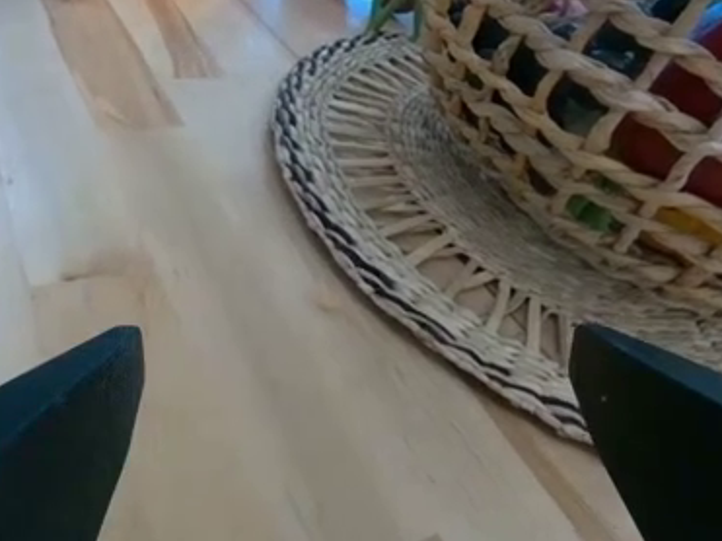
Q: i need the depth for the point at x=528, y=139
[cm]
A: I'd say 25.3cm.
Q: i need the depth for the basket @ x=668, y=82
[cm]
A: I'd say 21.1cm.
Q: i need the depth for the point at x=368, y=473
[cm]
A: I'd say 19.0cm.
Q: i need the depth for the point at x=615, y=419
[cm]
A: I'd say 9.9cm.
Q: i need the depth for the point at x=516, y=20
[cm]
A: I'd say 23.5cm.
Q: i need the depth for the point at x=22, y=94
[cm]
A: I'd say 28.0cm.
